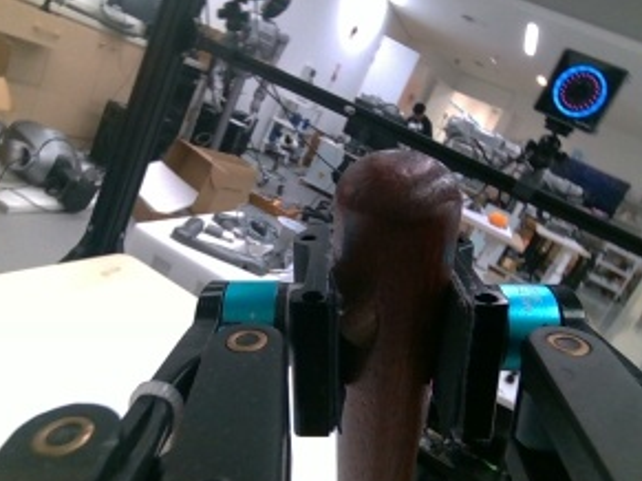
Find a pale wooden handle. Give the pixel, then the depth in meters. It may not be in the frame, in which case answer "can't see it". can't see it
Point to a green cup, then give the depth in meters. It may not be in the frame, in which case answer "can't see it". can't see it
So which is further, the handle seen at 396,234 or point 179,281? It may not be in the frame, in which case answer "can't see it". point 179,281
